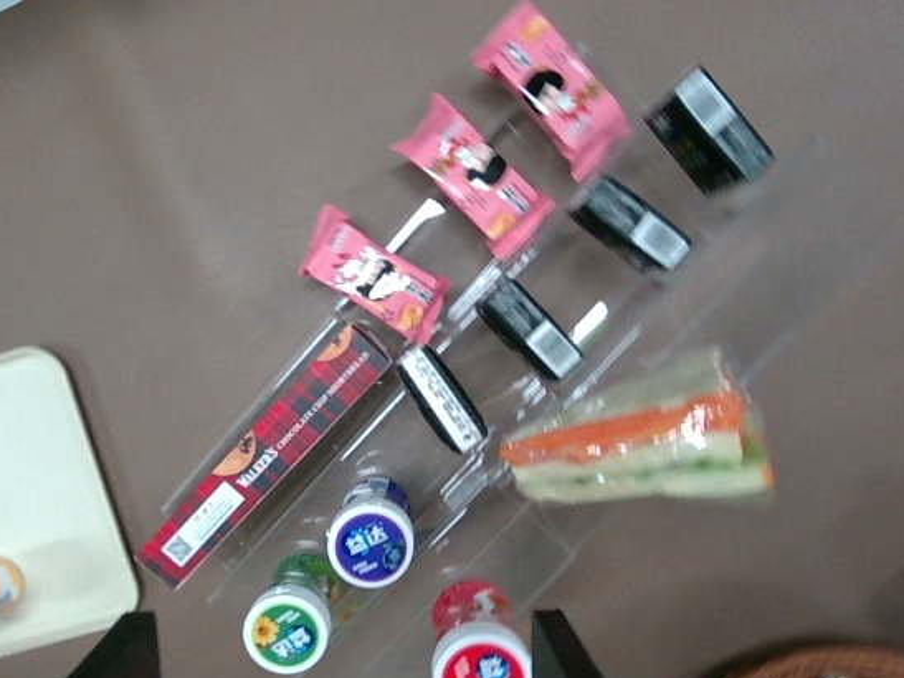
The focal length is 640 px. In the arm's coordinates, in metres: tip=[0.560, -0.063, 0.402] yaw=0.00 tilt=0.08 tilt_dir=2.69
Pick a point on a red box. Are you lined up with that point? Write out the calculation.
Red box: at (270, 455)
Going straight down, the gripper lands at: (415, 416)
Gap right in the picture ≈ -0.100 m
Gap up in the picture ≈ -0.015 m
Picture right, in the arm's axes = (cos(yaw), sin(yaw)) = (cos(0.00), sin(0.00)) = (1.000, 0.000)
Picture up, in the arm's axes = (-sin(yaw), cos(yaw)) = (0.000, 1.000)
Move = gap right * picture right + gap up * picture up = -0.100 * (1.000, 0.000) + (-0.015) * (0.000, 1.000) = (-0.100, -0.015) m
Target = tip + move = (0.560, -0.063) + (-0.100, -0.015) = (0.460, -0.078) m
Length of the move = sqrt((-0.100)^2 + (-0.015)^2) = 0.101 m
Lined up (within 0.02 m)? 0.101 >= 0.02, so no
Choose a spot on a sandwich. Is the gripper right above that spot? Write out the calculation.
Sandwich: at (647, 445)
Going straight down, the gripper lands at: (415, 416)
Gap right in the picture ≈ 0.130 m
Gap up in the picture ≈ 0.009 m (as if seen from straight overhead; perspective puts the point's pixel below the landing spot)
Picture right, in the arm's axes = (cos(yaw), sin(yaw)) = (cos(0.00), sin(0.00)) = (1.000, 0.000)
Picture up, in the arm's axes = (-sin(yaw), cos(yaw)) = (0.000, 1.000)
Move = gap right * picture right + gap up * picture up = 0.130 * (1.000, 0.000) + 0.009 * (0.000, 1.000) = (0.130, 0.009) m
Target = tip + move = (0.560, -0.063) + (0.130, 0.009) = (0.690, -0.054) m
Length of the move = sqrt(0.130^2 + 0.009^2) = 0.130 m
Lined up (within 0.02 m)? 0.130 >= 0.02, so no
